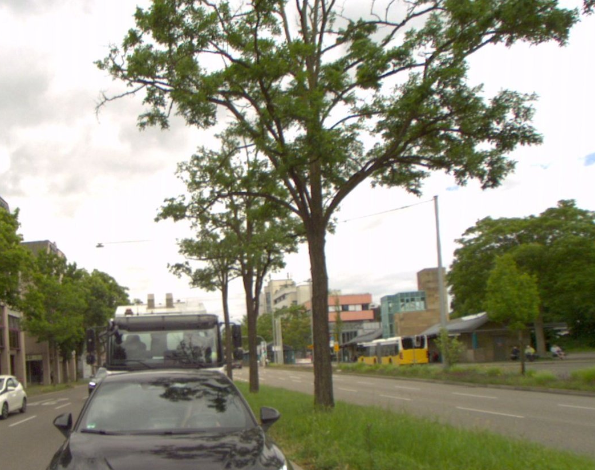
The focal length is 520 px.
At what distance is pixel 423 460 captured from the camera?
23.0 feet

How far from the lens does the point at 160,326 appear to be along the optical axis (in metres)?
9.05

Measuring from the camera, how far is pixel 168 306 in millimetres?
11403

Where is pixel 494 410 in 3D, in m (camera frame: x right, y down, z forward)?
(5.55, 5.21, 16.59)

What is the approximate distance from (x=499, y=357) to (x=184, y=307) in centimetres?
4833

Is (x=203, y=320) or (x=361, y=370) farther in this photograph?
(x=361, y=370)

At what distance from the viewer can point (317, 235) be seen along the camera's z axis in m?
12.8

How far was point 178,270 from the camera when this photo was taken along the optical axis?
21359 mm

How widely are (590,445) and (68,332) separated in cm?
3349

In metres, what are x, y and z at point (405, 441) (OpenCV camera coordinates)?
(1.44, 2.81, 7.31)

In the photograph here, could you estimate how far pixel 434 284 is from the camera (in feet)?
238

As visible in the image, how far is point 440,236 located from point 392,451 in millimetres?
29471

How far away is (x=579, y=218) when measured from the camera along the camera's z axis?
46967 millimetres

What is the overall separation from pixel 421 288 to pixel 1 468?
7072 cm

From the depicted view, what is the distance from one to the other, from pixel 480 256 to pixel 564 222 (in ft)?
20.1

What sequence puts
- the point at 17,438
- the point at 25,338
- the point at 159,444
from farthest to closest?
1. the point at 25,338
2. the point at 17,438
3. the point at 159,444

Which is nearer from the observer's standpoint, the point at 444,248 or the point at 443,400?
the point at 443,400

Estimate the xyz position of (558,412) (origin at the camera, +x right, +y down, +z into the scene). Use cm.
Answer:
(697, 503, 1617)

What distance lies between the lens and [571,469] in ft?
23.4

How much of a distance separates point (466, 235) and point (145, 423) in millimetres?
50254

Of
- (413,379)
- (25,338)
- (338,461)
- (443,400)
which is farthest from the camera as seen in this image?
(25,338)

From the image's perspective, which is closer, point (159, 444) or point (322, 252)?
point (159, 444)

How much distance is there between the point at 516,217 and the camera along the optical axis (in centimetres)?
5198
